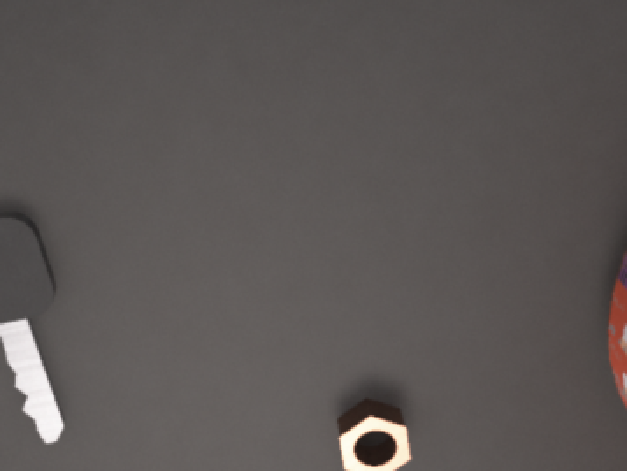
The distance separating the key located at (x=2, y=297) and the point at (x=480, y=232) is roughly 8.9 cm.
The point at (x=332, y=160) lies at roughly 18.0 cm from the camera.
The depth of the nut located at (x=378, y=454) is 20.3 cm.
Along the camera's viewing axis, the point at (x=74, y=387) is 19.5 cm out.
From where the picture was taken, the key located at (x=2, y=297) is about 18.3 cm away.
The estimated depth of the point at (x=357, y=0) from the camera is 16.8 cm.
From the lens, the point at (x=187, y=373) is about 19.5 cm away.
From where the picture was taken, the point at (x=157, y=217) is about 18.2 cm away.
